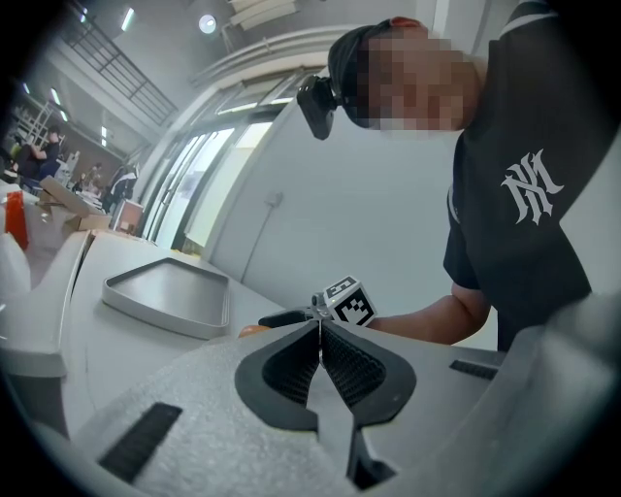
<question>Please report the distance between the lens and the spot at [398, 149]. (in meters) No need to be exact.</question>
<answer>The distance between the lens and the spot at [398, 149] is 0.76m.</answer>
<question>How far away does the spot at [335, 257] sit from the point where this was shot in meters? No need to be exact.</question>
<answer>The depth of the spot at [335, 257] is 0.72m.</answer>
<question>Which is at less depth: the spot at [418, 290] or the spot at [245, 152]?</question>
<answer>Checking the spot at [418, 290] against the spot at [245, 152], the one with less depth is the spot at [418, 290].</answer>
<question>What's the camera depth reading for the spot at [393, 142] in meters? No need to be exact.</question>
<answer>The distance from the camera to the spot at [393, 142] comes out to 0.77m.</answer>
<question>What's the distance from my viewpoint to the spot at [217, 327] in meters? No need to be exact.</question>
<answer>From the look of it, the spot at [217, 327] is 0.23m from the camera.</answer>
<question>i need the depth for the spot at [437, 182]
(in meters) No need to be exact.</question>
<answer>The spot at [437, 182] sits 0.67m from the camera.</answer>
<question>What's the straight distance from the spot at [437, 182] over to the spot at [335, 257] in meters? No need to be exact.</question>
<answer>In the real scene, the spot at [437, 182] and the spot at [335, 257] are separated by 0.76m, point to point.</answer>
